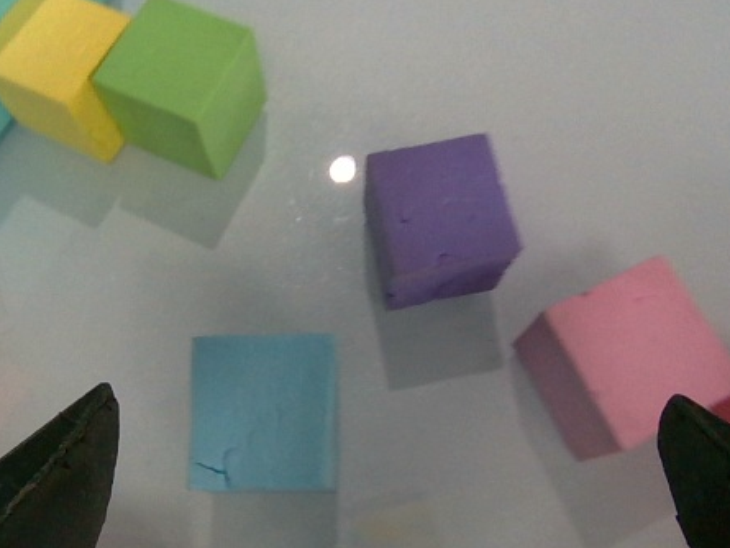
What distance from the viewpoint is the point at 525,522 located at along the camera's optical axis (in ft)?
0.985

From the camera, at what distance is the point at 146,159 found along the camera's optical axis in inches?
14.21

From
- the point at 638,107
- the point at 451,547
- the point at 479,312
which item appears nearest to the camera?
the point at 451,547

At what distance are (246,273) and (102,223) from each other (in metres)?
0.085

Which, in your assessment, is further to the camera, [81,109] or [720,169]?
[720,169]

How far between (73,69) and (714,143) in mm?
342

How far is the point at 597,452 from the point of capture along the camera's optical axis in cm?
27.8

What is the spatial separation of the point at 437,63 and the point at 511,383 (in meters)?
0.190

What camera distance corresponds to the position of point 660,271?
276 millimetres

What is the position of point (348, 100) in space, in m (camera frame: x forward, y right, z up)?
(0.375, -0.010, 0.100)

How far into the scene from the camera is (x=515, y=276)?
0.340 meters

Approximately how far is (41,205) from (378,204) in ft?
0.632

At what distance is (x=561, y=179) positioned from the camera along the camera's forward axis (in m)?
0.358

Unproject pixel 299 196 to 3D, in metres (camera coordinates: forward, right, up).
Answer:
(0.355, -0.036, 0.043)

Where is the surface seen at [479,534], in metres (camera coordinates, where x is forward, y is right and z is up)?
(0.298, 0.052, -0.118)

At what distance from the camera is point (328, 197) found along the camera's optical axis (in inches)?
13.98

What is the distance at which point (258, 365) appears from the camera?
0.262 meters

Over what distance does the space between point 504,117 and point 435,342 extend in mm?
137

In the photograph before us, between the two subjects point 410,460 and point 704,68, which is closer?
point 410,460

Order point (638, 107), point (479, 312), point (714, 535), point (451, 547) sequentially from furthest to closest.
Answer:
point (638, 107) → point (479, 312) → point (451, 547) → point (714, 535)

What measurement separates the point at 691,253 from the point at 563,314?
0.381 ft

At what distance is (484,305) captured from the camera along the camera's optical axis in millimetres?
335
